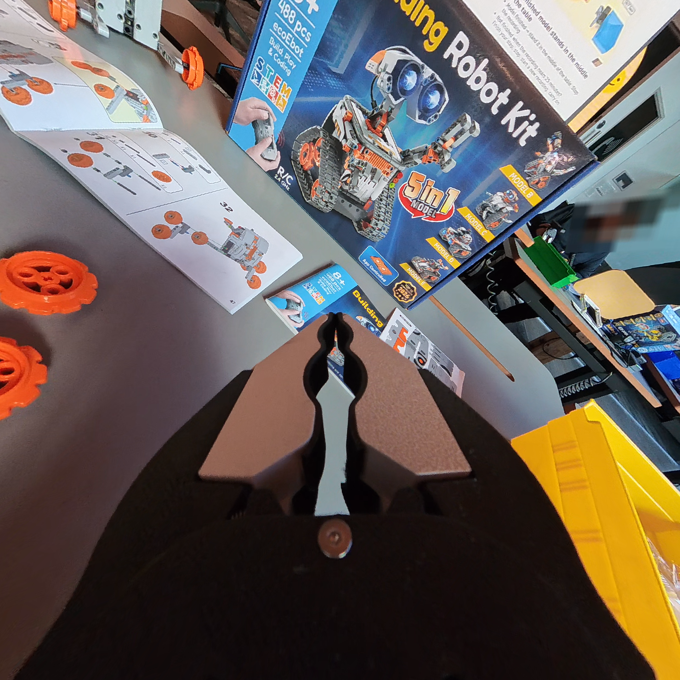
direct distance the point at column 65, row 536–the booklet at column 323, row 290 - 0.24 m
camera distance the point at column 144, row 230 minus the point at column 65, row 536 - 0.09 m
the booklet at column 323, row 290 or the point at column 657, row 270 in front - The booklet at column 323, row 290
the point at column 140, row 372 z-depth - 0.17 m
true distance the point at column 657, row 270 to the point at column 140, row 372 - 2.02 m
closest to lens, the point at column 11, row 571 or the point at column 464, row 57 - The point at column 11, row 571
